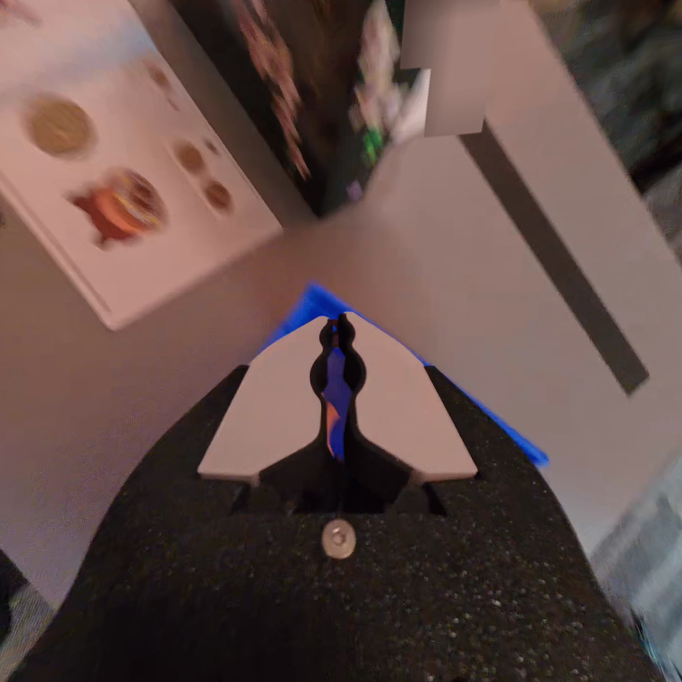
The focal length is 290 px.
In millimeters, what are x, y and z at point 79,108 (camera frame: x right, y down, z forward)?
(-227, -201, 248)

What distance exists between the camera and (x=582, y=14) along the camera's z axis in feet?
4.102

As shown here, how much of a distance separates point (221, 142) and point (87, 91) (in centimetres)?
11.4

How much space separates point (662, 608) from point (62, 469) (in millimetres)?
2034

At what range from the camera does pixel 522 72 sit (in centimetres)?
35.2

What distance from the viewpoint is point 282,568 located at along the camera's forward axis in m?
0.046

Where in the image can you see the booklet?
[122,177]

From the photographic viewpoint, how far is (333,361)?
0.276m

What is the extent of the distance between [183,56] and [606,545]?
1.814 meters

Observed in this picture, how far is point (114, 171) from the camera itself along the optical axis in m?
0.252

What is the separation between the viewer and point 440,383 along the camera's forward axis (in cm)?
8.8

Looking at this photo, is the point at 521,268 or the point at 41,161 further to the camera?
the point at 521,268

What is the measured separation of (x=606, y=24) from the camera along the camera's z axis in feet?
4.189

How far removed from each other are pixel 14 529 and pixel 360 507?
0.904 feet

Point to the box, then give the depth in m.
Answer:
(287, 92), 0.196 m

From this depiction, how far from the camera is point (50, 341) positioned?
0.235 metres

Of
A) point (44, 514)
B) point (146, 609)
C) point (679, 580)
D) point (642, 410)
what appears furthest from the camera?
point (679, 580)

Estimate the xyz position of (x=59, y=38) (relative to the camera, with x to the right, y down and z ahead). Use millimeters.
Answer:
(-242, -259, 245)

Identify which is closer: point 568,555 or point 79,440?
point 568,555

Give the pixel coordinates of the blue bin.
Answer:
(313, 299)
